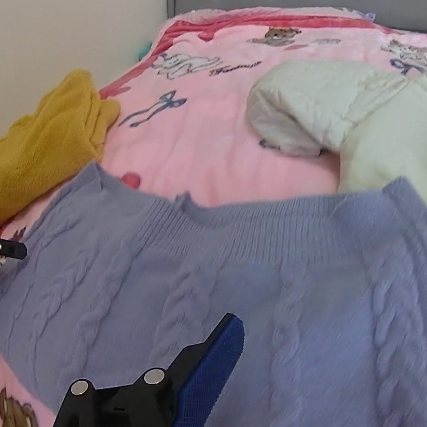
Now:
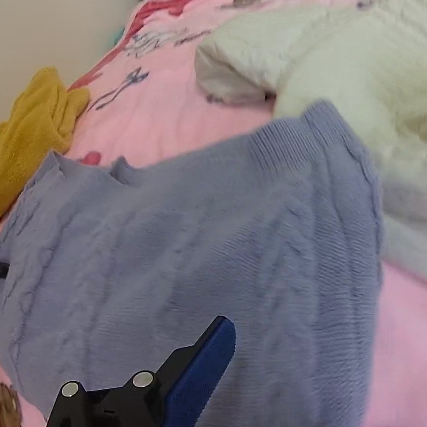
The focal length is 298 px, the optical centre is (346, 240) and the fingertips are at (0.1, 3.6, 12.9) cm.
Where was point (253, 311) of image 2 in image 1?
[373, 359]
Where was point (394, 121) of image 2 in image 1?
out of view
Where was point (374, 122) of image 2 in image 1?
out of view
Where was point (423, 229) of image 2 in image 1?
out of view
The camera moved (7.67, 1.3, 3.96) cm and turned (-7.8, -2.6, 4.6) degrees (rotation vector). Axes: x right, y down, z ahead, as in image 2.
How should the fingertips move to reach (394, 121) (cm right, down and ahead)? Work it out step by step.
In image 1: out of view, so can't triangulate
Depth by eye: about 26.3 cm
Right of the camera: about 4.5 cm
Down from the camera: about -11.2 cm
Offset = (right, down, depth) - fingertips = (4.5, -11.2, 26.3) - (0.1, 3.6, 12.9) = (4.4, -14.8, 13.4) cm
If I closed now, would that point be between the fingertips? no
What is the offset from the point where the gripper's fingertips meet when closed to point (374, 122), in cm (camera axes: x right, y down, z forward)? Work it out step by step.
In image 1: out of view, so can't triangulate
Depth by eye: about 25.9 cm
Right of the camera: about 2.5 cm
Down from the camera: about -10.8 cm
Offset = (right, down, depth) - fingertips = (2.5, -10.8, 25.9) - (0.1, 3.6, 12.9) = (2.4, -14.4, 13.0) cm
If I closed now, would that point be between the fingertips? no
